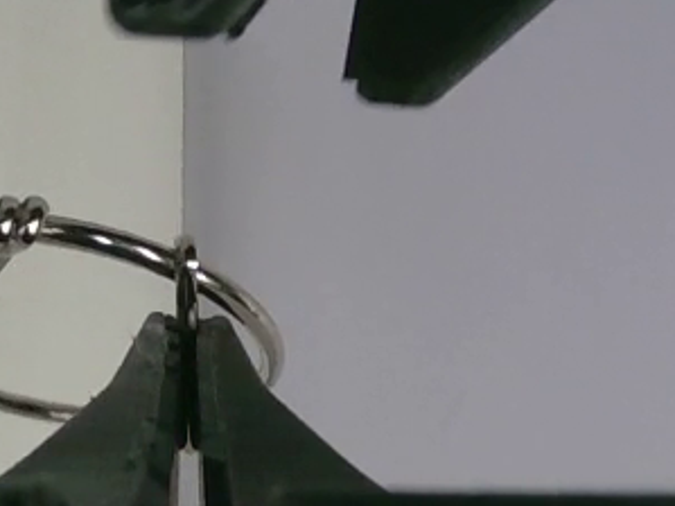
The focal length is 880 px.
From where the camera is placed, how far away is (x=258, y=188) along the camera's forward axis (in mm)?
757

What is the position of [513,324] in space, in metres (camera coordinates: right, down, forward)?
(0.129, 0.053, 0.692)

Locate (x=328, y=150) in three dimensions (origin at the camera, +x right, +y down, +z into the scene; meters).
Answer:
(-0.010, -0.086, 0.743)

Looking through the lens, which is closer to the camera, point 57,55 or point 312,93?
point 57,55

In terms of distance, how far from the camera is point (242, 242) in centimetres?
75.7

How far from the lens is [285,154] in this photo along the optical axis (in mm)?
754

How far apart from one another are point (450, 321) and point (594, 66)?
0.725ft

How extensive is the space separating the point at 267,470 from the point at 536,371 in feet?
2.050

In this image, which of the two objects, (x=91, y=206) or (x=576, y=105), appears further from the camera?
(x=576, y=105)

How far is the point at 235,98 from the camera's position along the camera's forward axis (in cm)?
77.1

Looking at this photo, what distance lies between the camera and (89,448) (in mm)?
86

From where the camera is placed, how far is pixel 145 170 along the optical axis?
0.686 meters

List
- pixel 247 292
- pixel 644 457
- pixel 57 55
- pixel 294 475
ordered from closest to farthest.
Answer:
pixel 294 475
pixel 57 55
pixel 644 457
pixel 247 292

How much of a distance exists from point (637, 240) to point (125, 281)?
0.375 metres

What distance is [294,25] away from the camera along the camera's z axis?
761 millimetres

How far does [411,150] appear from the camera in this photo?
2.379 feet

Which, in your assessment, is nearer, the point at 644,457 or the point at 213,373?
the point at 213,373

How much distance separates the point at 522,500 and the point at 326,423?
0.699 meters

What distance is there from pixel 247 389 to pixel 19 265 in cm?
45.4

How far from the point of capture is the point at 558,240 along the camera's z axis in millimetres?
689

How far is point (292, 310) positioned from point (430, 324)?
0.113 meters

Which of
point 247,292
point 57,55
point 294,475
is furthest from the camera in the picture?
point 247,292

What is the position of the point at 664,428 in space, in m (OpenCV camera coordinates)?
(0.226, 0.122, 0.660)
